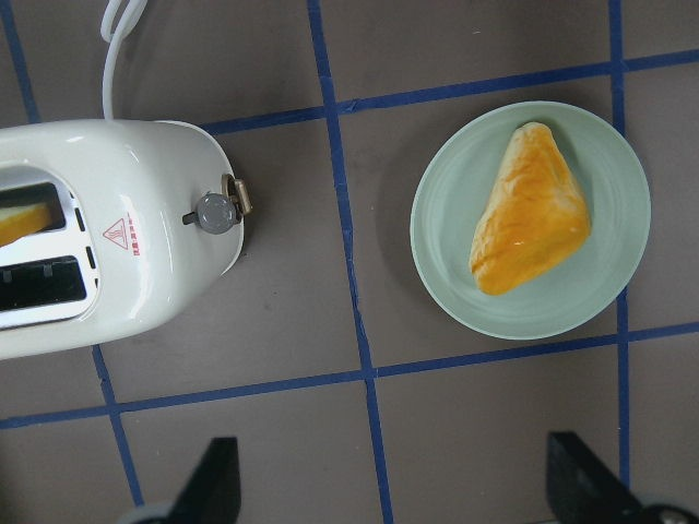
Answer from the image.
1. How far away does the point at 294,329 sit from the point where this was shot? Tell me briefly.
The z-distance from the camera to the point at 294,329 is 46.5cm.
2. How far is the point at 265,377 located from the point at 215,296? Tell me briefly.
The distance separating the point at 265,377 and the point at 215,296 is roughly 9.0cm.
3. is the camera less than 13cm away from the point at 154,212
No.
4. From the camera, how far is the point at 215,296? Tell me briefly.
The z-distance from the camera to the point at 215,296 is 45.7cm.
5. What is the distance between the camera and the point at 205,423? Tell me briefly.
The point at 205,423 sits 48.8cm from the camera.
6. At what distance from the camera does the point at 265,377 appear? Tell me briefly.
The point at 265,377 appears at a camera distance of 47.6cm.
